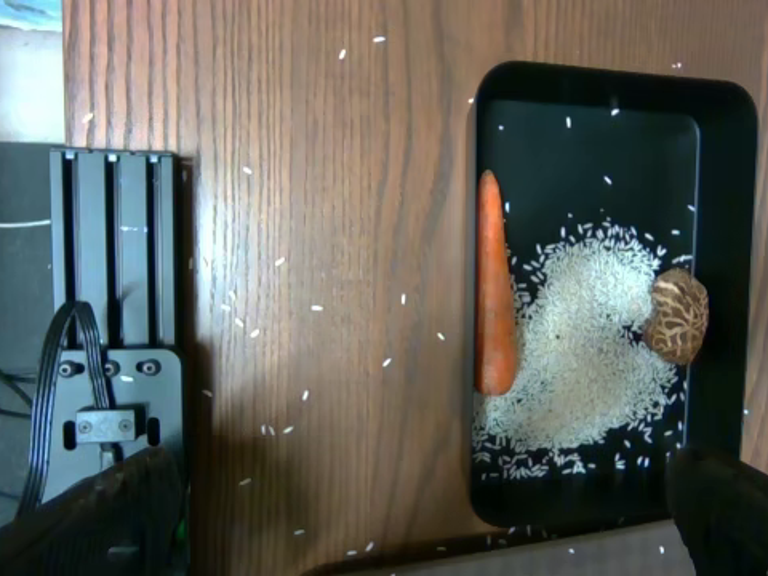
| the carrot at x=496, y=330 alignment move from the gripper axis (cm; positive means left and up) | [-4.3, -8.6] |
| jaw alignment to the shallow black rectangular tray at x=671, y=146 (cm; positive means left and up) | [-16.7, 0.5] |
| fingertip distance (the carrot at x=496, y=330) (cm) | 21.8 |
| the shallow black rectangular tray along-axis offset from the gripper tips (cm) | 28.7 |
